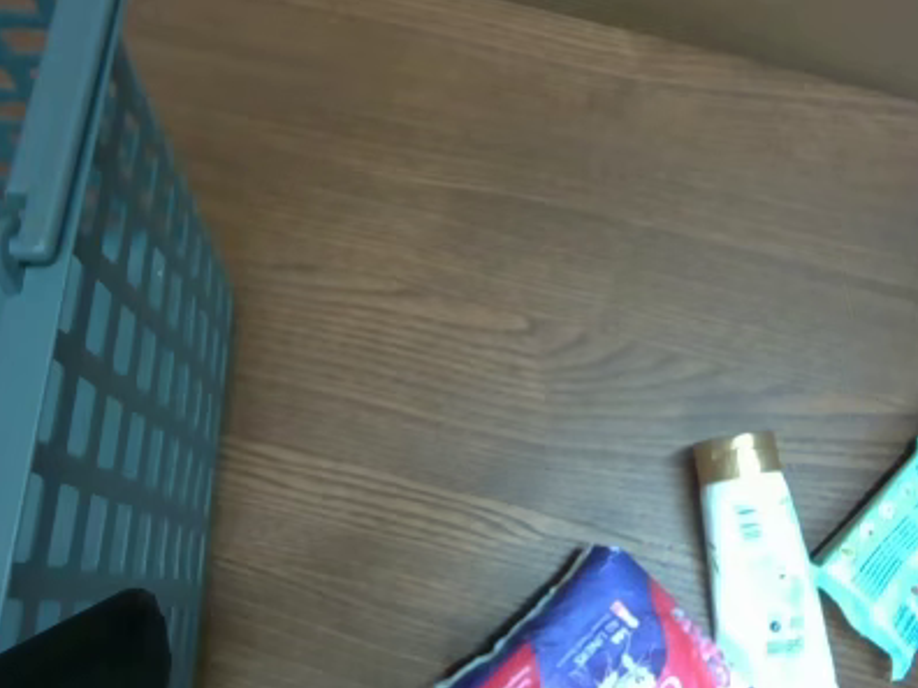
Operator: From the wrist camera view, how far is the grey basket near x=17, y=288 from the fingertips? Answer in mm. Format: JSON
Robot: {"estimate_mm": 185}
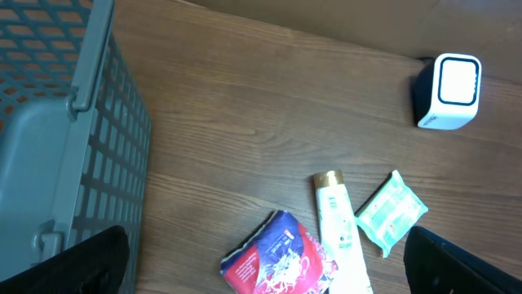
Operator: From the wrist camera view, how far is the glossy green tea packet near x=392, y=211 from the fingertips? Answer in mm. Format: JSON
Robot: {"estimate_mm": 426}
